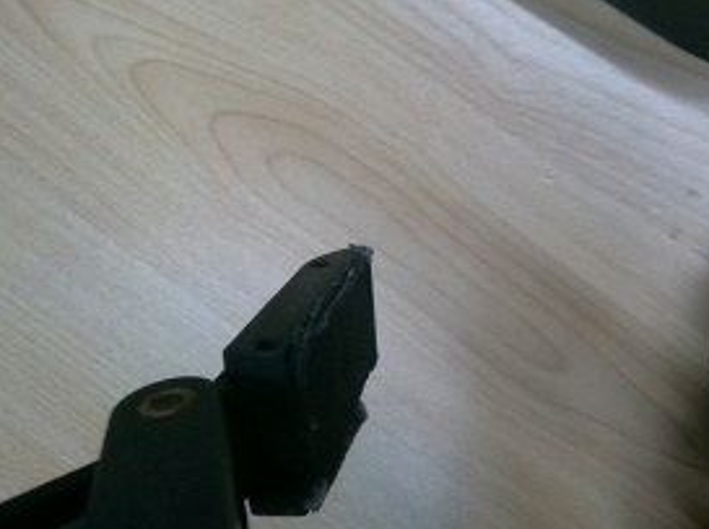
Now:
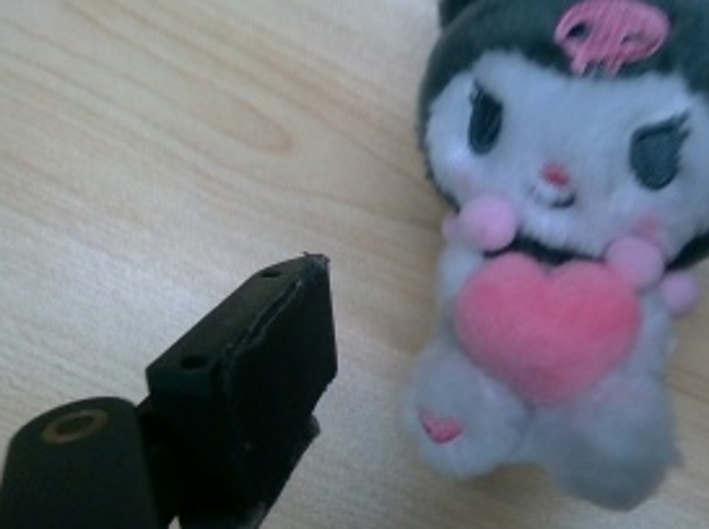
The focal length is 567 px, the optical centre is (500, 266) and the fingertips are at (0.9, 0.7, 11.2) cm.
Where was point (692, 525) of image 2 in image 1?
out of view
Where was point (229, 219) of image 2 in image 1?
[497, 421]
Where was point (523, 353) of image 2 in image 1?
out of view
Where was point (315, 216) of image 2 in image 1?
[574, 432]
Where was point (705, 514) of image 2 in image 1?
out of view
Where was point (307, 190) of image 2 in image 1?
[571, 408]
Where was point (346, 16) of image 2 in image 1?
[629, 261]
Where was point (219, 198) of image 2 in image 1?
[492, 402]
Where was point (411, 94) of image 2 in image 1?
[676, 338]
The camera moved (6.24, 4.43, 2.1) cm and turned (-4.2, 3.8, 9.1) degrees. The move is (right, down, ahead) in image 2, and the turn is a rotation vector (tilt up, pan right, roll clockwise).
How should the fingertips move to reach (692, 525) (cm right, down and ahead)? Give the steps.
Same point in image 1: out of view, so can't triangulate
Depth by eye ≈ 14.7 cm
Right of the camera = (x - centre x) · depth / focal length = (692 - 500) · 14.7 / 567 = 5.0 cm
Down from the camera = (y - centre y) · depth / focal length = (525 - 266) · 14.7 / 567 = 6.7 cm
From the fingertips = (right, down, depth) - fingertips = (5.0, 6.7, 14.7) - (0.9, 0.7, 11.2) = (4.1, 6.0, 3.5) cm
Between the fingers? no
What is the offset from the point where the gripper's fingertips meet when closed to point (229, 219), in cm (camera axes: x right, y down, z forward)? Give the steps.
Same point in image 1: (497, 421)
Lens distortion: small
Without the rotation = (497, 421) rotated by (4.2, -3.8, -9.1) degrees = (481, 379)
Disparity in x = 481 - 229 = 252 px
Pixels from centre = 481 - 500 = -19 px
Depth = (focal length · move right - pixels from centre · move ahead) / disparity = (567 · 6.24 - (-19) · 2.1) / 252 = (3538.08 - (-39.9)) / 252 = 3577.98 / 252 = 14.2 cm
Right of the camera = (x - centre x) · depth / focal length = (229 - 500) · 14.2 / 567 = -6.8 cm
Down from the camera = (y - centre y) · depth / focal length = (219 - 266) · 14.2 / 567 = -1.2 cm
From the fingertips = (right, down, depth) - fingertips = (-6.8, -1.2, 14.2) - (0.9, 0.7, 11.2) = (-7.7, -1.9, 3.0) cm
Between the fingers? no
